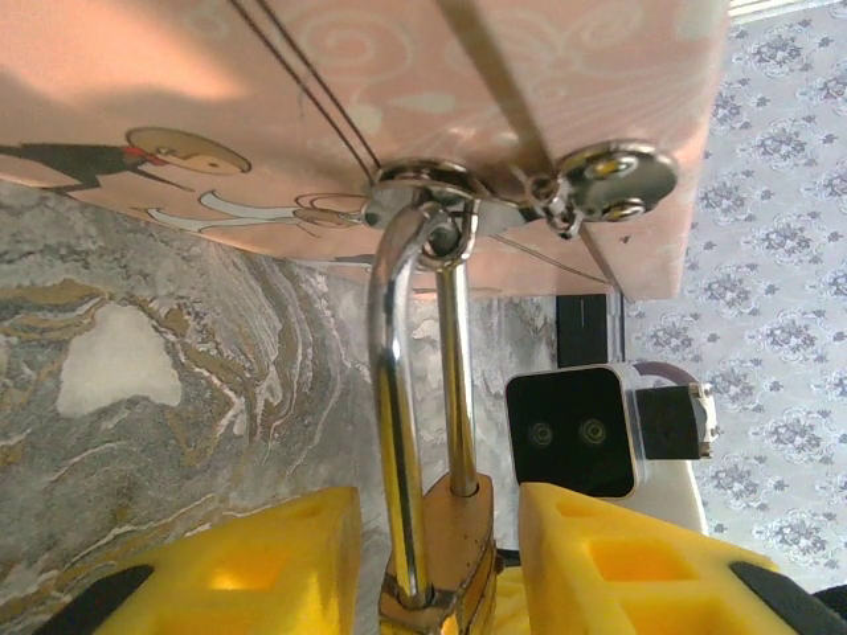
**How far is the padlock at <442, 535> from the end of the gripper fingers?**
About 1.0 cm.

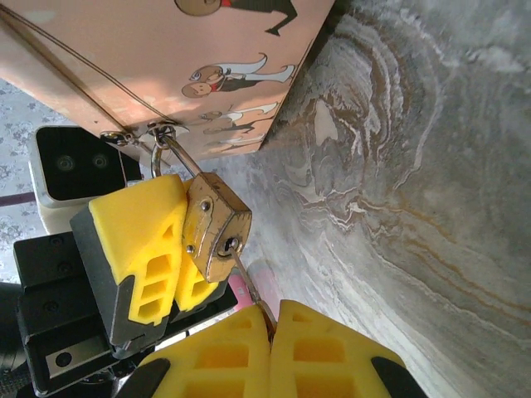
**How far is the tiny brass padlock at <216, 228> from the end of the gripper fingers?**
About 3.3 cm.

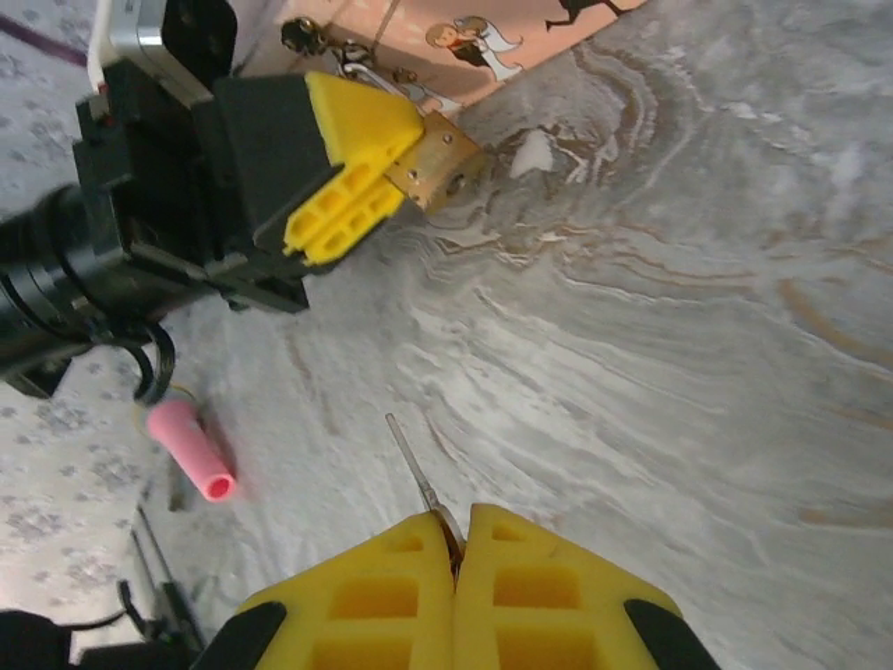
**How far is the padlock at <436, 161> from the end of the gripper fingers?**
About 13.5 cm.

